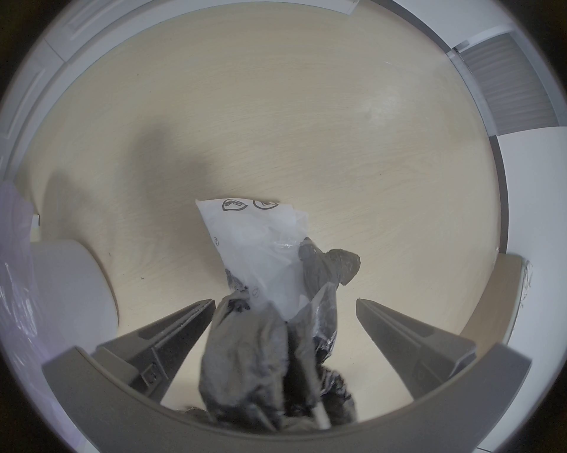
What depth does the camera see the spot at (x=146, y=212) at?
about 151 millimetres

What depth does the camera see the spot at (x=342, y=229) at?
about 205 millimetres

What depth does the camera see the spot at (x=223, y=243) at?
about 113 millimetres

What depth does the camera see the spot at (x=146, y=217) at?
about 151 millimetres

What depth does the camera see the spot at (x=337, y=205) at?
about 201 millimetres

